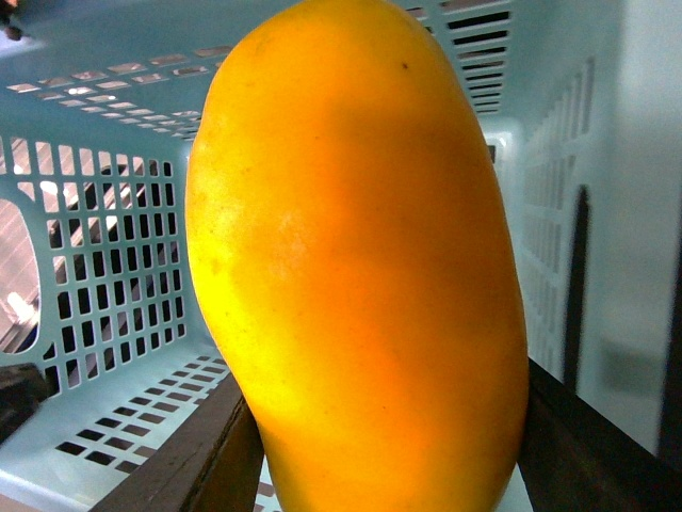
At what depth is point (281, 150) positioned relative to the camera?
6.4cm

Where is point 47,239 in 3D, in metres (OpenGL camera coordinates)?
(-0.203, 0.015, -0.290)

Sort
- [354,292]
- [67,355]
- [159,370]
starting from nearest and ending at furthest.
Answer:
1. [354,292]
2. [67,355]
3. [159,370]

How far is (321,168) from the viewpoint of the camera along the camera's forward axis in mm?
63

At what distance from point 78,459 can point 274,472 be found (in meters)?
0.252

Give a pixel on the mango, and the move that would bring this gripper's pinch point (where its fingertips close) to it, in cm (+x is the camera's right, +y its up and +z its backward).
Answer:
[362, 268], offset (-0.5, 2.1, 3.8)

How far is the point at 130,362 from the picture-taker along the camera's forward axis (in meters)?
0.350

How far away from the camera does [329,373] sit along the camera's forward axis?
2.52 inches

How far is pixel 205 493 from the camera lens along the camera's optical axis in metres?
0.062

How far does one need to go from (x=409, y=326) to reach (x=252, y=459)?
0.043m

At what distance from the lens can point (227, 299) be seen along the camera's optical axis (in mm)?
67

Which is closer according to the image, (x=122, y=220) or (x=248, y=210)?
(x=248, y=210)

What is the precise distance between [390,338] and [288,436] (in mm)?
25

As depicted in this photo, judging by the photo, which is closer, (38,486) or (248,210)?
(248,210)

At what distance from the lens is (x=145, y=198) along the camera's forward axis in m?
0.357

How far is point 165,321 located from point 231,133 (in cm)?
35.7

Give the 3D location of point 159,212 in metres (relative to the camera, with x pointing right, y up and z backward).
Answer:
(-0.157, 0.042, -0.366)

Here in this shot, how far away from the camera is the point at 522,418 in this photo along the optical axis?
78 mm
